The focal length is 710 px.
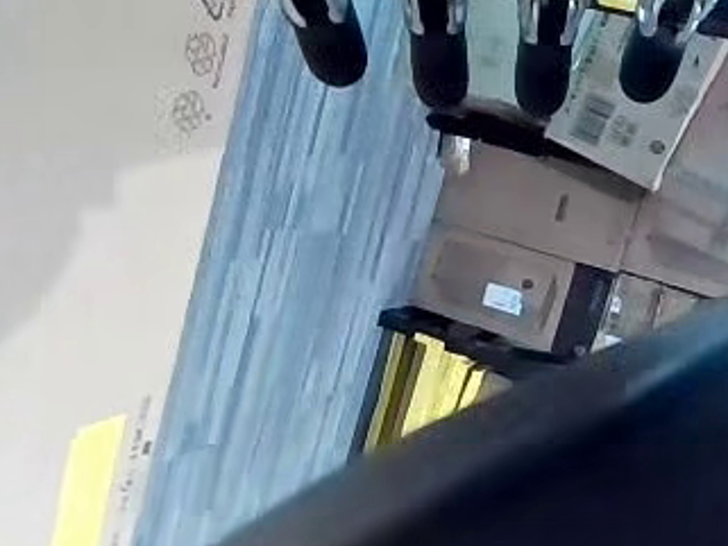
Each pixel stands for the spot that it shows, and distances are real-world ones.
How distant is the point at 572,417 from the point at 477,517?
0.060 ft

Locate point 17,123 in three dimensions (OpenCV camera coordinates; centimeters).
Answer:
(-13.6, -5.9, 31.8)

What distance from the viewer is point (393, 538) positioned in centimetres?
7.3

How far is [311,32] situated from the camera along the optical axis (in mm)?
142

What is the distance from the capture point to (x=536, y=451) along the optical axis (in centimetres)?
7.7

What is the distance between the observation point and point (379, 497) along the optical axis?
7.8cm

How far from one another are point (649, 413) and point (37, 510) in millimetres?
394

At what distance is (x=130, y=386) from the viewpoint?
0.434 metres

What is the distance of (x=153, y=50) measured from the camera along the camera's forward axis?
365mm

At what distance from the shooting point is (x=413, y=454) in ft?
0.272

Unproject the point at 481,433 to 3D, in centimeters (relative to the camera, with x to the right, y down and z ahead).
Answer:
(1.4, 1.9, 8.2)

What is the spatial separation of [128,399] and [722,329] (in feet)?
1.289

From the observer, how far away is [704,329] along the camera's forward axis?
0.316 ft

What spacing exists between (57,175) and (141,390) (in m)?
0.149

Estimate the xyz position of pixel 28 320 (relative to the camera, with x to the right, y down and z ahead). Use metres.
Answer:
(-0.150, 0.023, 0.359)

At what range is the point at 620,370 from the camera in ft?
0.293
